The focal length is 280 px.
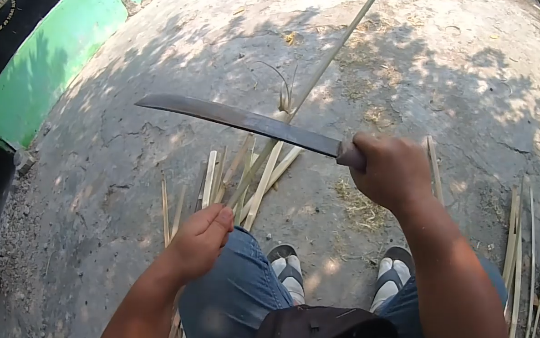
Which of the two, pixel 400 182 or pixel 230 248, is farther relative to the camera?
pixel 230 248

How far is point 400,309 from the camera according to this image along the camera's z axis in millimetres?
364

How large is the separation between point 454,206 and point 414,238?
1.986 feet

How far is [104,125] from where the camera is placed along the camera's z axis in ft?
4.048

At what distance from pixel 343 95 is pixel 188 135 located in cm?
62.1

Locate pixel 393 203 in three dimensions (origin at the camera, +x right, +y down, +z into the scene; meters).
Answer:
(0.147, 0.039, 0.311)

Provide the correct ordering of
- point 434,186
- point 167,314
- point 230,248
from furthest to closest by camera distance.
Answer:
point 434,186 > point 230,248 > point 167,314

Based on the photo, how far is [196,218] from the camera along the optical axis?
0.330 meters

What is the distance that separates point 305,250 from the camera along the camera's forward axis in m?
0.779

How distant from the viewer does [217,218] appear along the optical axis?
1.119 feet

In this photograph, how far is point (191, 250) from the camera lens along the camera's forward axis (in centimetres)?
30.2

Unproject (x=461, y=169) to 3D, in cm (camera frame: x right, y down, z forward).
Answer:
(64.1, -2.0, 78.7)

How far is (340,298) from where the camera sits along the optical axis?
699mm

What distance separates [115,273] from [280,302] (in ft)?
2.314

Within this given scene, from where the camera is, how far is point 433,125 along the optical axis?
2.880ft

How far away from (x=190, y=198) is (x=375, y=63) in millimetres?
916

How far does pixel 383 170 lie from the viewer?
31.7 cm

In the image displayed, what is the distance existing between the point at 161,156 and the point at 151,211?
0.234 metres

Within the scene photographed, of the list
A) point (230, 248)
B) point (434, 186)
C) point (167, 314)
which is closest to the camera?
point (167, 314)

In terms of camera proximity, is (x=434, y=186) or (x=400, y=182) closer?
(x=400, y=182)

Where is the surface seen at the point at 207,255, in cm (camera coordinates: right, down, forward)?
(-7.3, 9.7, 30.6)

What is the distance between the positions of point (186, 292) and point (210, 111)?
274 millimetres

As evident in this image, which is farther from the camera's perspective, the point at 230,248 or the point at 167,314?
the point at 230,248
